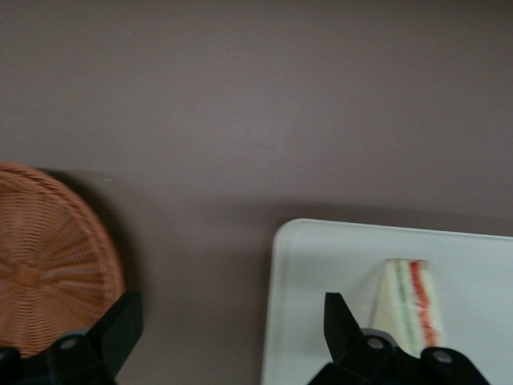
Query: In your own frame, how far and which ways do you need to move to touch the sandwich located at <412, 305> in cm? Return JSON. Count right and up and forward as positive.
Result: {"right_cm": 18.2, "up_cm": -9.6, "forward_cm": 16.1}
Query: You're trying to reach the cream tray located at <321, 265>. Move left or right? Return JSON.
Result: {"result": "right"}
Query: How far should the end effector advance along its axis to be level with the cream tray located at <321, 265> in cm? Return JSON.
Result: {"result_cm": 21.5}
